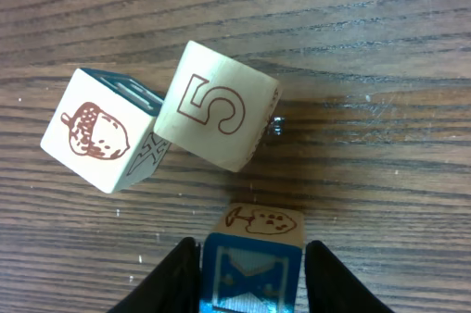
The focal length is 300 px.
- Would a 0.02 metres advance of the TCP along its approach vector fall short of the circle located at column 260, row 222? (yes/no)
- no
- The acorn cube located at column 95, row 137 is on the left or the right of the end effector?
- My answer: left.
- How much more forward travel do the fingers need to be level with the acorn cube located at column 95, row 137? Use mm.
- Roughly 15 millimetres ahead of the tips.
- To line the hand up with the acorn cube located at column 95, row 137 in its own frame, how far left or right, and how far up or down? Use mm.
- It's 52 millimetres left and 34 millimetres up.
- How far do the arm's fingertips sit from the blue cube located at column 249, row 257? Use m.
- Estimated at 0.011 metres.
